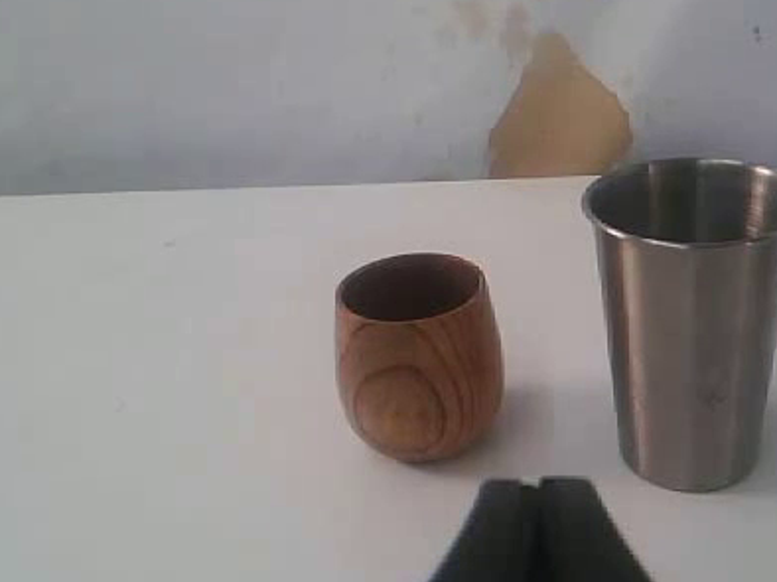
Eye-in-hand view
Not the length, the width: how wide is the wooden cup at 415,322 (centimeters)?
The breadth of the wooden cup at 415,322 is about 6.9 cm.
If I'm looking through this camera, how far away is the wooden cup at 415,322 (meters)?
The distance between the lens and the wooden cup at 415,322 is 0.392 m.
